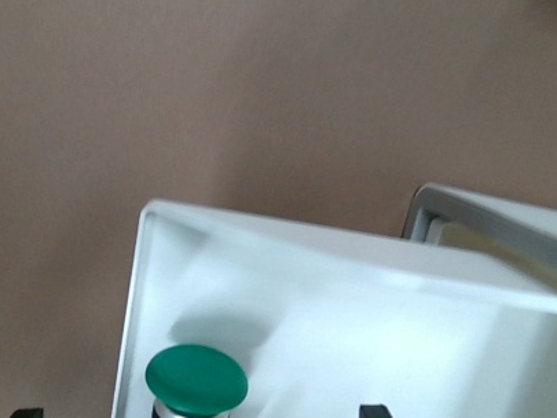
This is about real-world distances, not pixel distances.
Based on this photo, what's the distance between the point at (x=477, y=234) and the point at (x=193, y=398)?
About 13.7 cm
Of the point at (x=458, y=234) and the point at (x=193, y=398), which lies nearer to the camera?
The point at (x=193, y=398)
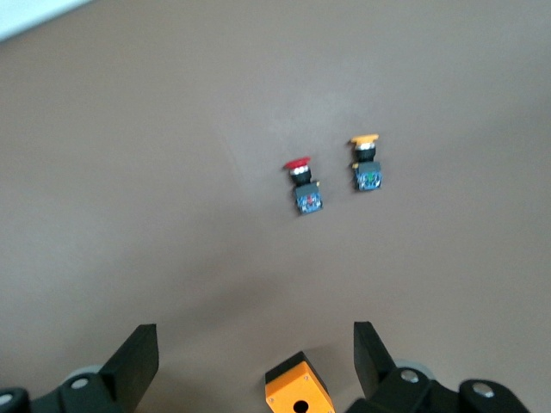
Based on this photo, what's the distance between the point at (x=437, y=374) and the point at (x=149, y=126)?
About 59.8 cm
